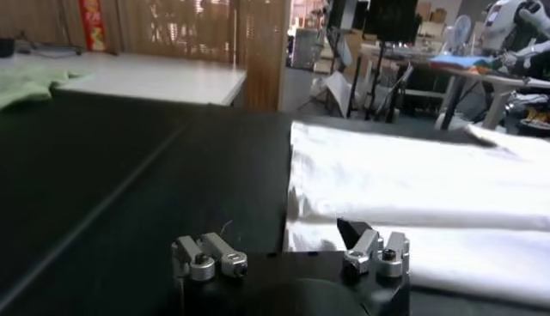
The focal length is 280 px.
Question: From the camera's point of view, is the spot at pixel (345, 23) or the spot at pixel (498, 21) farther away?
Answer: From the camera's viewpoint, the farther of the spot at pixel (498, 21) and the spot at pixel (345, 23) is the spot at pixel (345, 23).

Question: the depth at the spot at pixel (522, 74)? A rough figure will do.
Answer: Measured from the camera, the spot at pixel (522, 74) is 2274 mm away.

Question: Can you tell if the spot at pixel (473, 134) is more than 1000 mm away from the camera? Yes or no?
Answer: No

